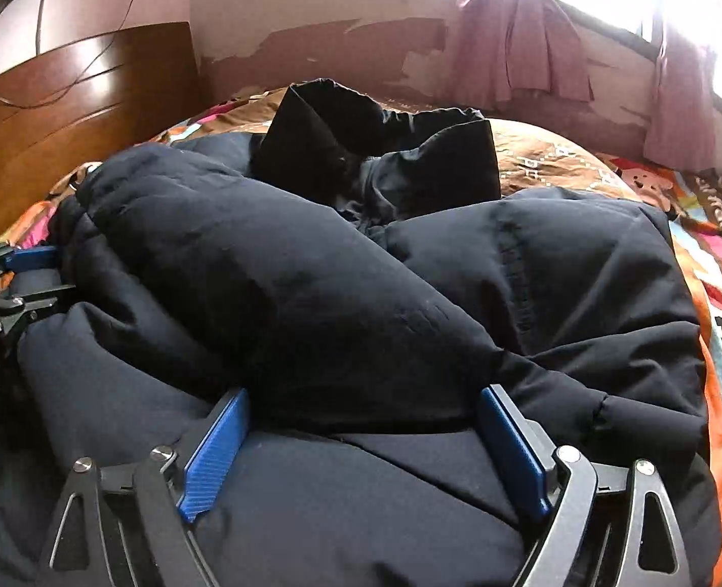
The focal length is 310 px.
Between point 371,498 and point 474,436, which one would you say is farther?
point 474,436

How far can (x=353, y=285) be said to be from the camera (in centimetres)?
10.3

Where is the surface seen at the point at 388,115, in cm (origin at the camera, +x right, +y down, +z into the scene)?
(2.5, -16.6, 25.6)

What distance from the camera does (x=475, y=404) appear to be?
4.03 inches

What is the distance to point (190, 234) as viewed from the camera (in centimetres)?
10.7

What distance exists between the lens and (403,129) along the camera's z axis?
25.6 cm

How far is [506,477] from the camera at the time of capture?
2.88 inches

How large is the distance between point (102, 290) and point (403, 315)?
4.73 inches

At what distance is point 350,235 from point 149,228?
0.283 ft

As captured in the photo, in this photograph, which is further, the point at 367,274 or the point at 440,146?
the point at 440,146

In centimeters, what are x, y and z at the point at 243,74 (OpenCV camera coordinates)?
(-46.8, -87.8, 95.3)

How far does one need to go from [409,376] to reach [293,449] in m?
0.045

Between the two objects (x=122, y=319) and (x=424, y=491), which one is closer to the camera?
(x=424, y=491)

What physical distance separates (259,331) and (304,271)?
2.5 cm

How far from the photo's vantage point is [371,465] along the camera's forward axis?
8.4cm

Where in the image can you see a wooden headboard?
[72,106]

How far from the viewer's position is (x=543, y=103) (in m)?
0.669

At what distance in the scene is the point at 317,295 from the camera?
101mm
